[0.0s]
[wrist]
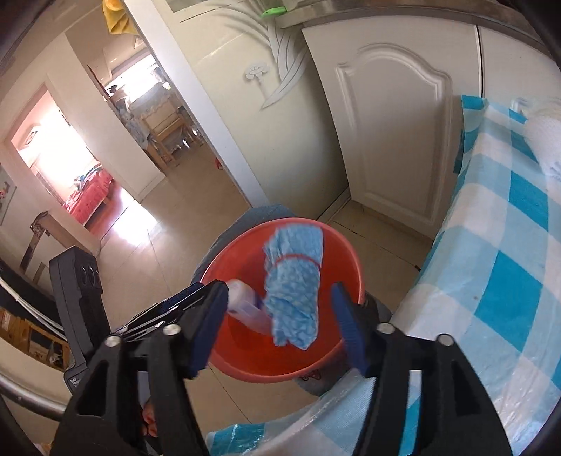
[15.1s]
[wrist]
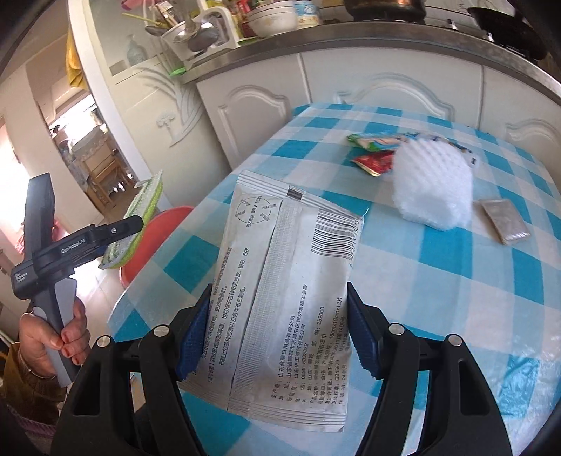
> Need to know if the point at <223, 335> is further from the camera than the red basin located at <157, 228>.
No.
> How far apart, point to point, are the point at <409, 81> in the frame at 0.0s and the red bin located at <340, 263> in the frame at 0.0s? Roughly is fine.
Roughly 15 in.
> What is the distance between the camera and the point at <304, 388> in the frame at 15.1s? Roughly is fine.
Approximately 3 in.
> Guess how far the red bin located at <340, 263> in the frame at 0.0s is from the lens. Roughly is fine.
The depth is 11 in.
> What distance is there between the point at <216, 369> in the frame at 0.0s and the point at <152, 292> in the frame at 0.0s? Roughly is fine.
It's about 27 in.
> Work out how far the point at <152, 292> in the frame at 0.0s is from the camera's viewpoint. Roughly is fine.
Depth: 44 in.
